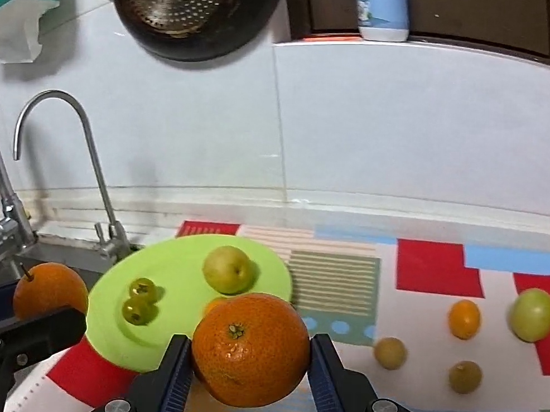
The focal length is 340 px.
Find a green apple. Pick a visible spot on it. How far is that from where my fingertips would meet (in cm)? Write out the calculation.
Where the fingertips would meet: at (252, 345), depth ≈ 12.9 cm
Green apple: at (227, 267), depth ≈ 33.8 cm
Forward = object depth - fingertip depth = 33.8 - 12.9 = 20.9 cm
Right of the fingertips ≈ -2.3 cm
Down from the fingertips ≈ -1.9 cm
Total distance = √(forward² + right² + down²) = √(20.9² + (-2.3)² + (-1.9)²) = 21.1 cm
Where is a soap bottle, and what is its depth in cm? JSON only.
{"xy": [379, 9], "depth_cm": 28.7}
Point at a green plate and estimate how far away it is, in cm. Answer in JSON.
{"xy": [172, 262], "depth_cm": 41.0}
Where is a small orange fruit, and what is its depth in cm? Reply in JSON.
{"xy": [51, 285], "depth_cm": 13.8}
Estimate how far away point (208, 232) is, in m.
0.460
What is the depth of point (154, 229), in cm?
51.8
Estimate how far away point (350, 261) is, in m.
0.384
